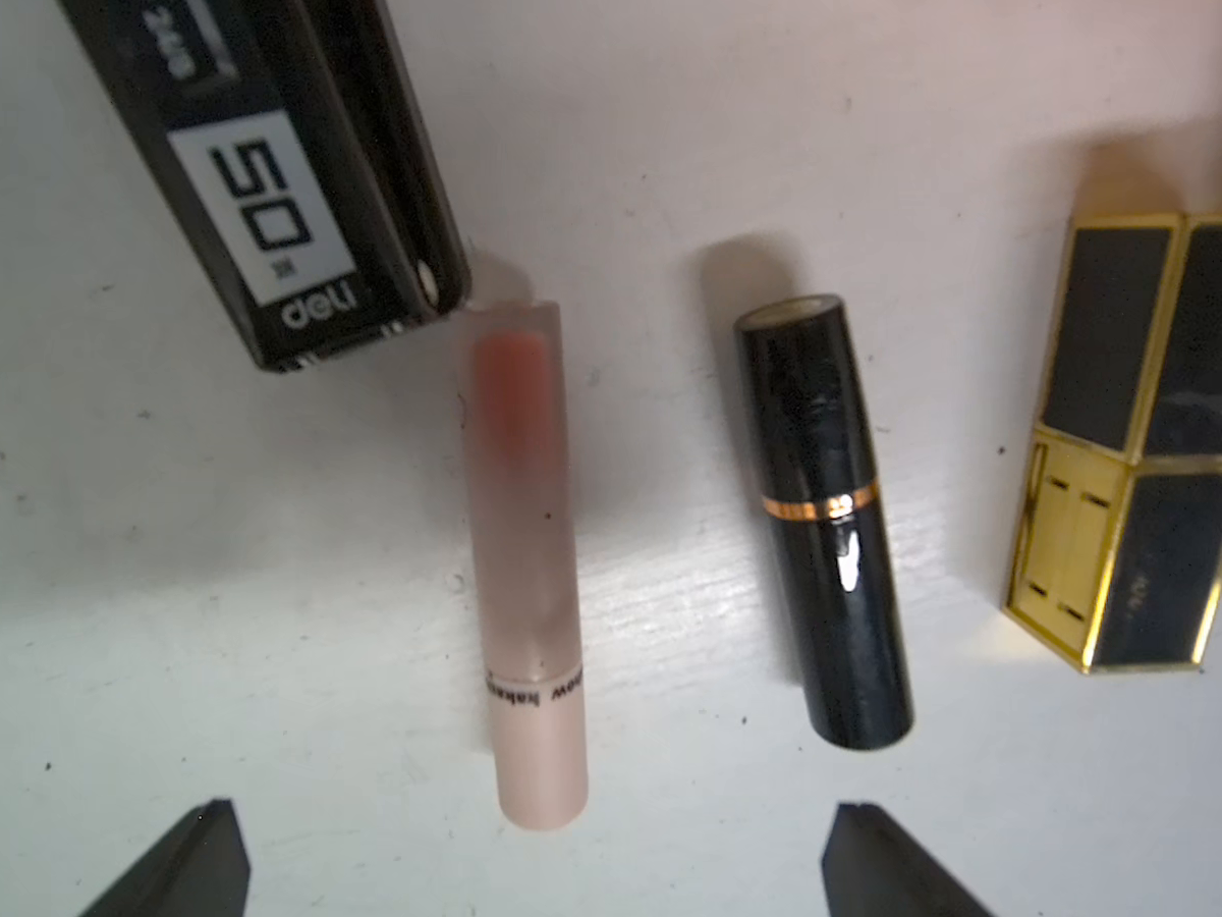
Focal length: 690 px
Q1. What's the end-to-end length of the pink lip gloss tube at pixel (514, 370) in cm? Number only.
A1. 9.7

Q2. Edge to edge, how wide is the pink lip gloss tube at pixel (514, 370) in cm? Number only.
A2. 1.8

